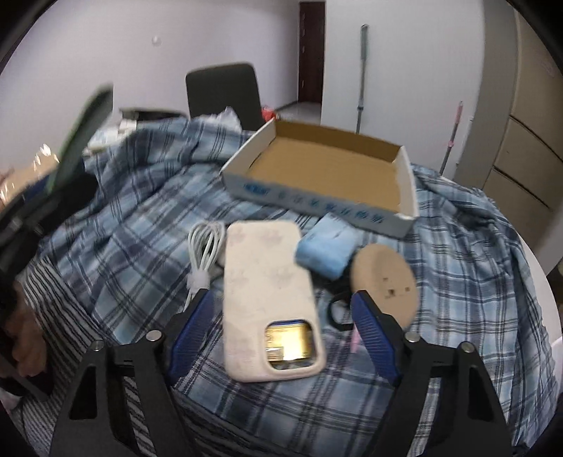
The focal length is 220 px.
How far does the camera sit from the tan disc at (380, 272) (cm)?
15.7 cm.
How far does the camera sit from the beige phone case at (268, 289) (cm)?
16.7 cm.
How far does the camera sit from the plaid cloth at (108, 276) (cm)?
17.5 cm.
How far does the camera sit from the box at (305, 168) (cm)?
32.2 cm.
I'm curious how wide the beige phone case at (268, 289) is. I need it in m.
0.071 m.
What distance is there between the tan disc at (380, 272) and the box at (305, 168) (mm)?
215 mm.
